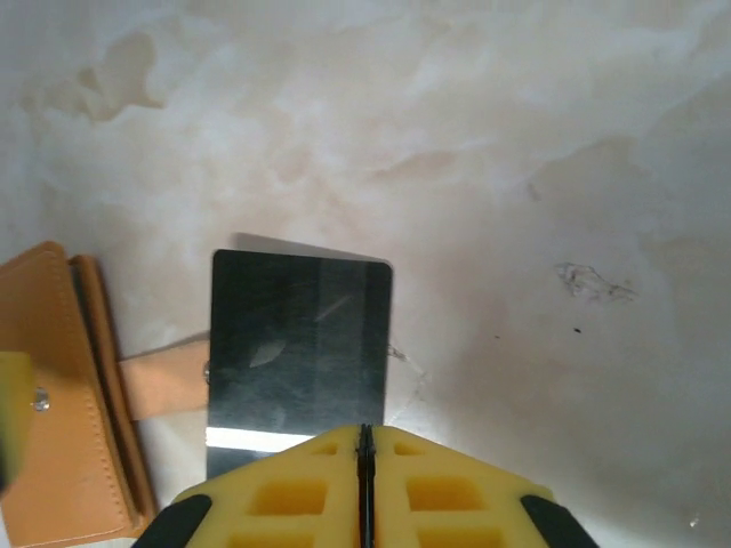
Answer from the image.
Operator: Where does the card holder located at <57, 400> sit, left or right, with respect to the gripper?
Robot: left
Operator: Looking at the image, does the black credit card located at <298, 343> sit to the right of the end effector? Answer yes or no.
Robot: no
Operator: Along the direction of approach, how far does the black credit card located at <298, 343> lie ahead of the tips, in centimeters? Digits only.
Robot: 3.4
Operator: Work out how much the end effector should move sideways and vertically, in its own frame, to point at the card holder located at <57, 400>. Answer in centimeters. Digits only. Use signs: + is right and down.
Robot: [-10.9, 3.4]
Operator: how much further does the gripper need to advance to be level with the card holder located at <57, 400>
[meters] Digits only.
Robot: 0.054
